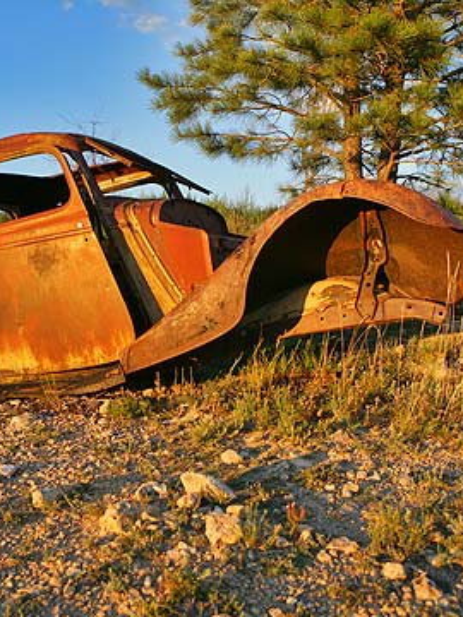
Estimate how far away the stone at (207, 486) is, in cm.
312.3
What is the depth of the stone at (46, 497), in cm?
327.3
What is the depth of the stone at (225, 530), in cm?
276.8
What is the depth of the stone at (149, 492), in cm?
319.5
